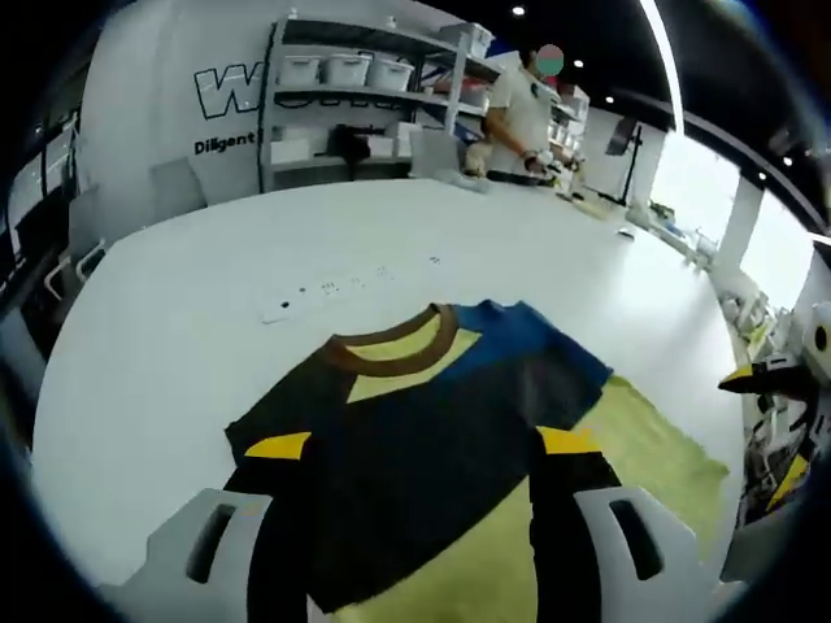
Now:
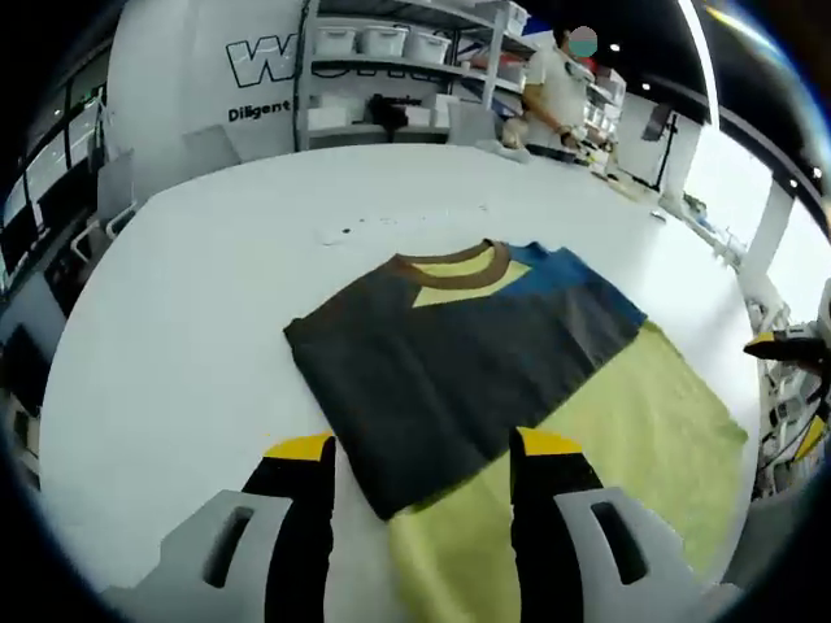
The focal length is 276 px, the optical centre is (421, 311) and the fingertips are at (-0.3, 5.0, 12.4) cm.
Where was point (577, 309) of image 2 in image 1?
[532, 380]
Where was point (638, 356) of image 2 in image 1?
[601, 420]
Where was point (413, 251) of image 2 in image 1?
[352, 328]
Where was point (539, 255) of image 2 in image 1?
[492, 315]
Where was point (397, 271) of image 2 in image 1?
[333, 358]
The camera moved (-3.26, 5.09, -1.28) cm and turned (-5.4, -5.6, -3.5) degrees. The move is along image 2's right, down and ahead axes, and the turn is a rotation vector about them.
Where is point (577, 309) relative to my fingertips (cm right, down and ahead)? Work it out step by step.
Match in image 1: (532, 380)
Lens distortion: too large to triangulate
Depth: about 24.3 cm
Right of the camera: about 15.4 cm
Down from the camera: about -0.2 cm
From the fingertips = (right, down, depth) - fingertips = (15.4, -0.2, 24.3) - (-0.3, 5.0, 12.4) = (15.7, -5.2, 11.9) cm
Between the fingers? no
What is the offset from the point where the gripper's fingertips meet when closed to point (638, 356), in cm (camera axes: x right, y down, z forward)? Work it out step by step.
Match in image 1: (601, 420)
Lens distortion: too large to triangulate
Depth: about 21.1 cm
Right of the camera: about 21.7 cm
Down from the camera: about 4.5 cm
From the fingertips = (right, down, depth) - fingertips = (21.7, 4.5, 21.1) - (-0.3, 5.0, 12.4) = (22.0, -0.5, 8.7) cm
Between the fingers? no
